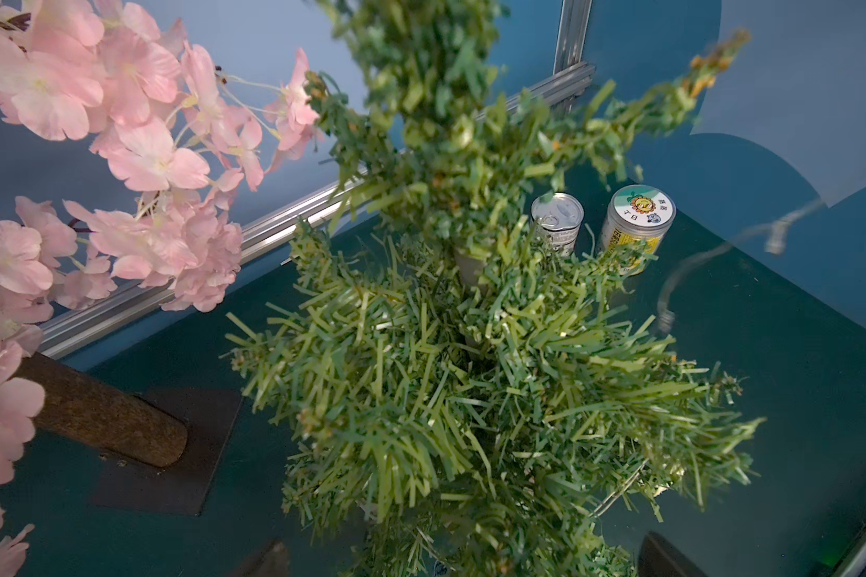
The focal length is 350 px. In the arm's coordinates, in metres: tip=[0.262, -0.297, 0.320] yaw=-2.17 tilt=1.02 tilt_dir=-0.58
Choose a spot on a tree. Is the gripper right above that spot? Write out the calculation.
Tree: pixel (481, 409)
Where the gripper would land: (473, 560)
Error right in the image ≈ 0.006 m
Error up in the image ≈ 0.036 m
Image right, in the arm's axes = (cos(yaw), sin(yaw)) = (cos(-2.17), sin(-2.17)) = (-0.564, -0.826)
Image up, in the arm's axes = (-sin(yaw), cos(yaw)) = (0.826, -0.564)
Move = error right × image right + error up × image up = 0.006 × (-0.564, -0.826) + 0.036 × (0.826, -0.564) = (0.026, -0.025) m
Target = tip + move = (0.262, -0.297) + (0.026, -0.025) = (0.288, -0.322) m
Length of the move = √(0.026² + (-0.025)²) = 0.036 m
Lined up (within 0.02 m)? 0.036 ≥ 0.02, so no
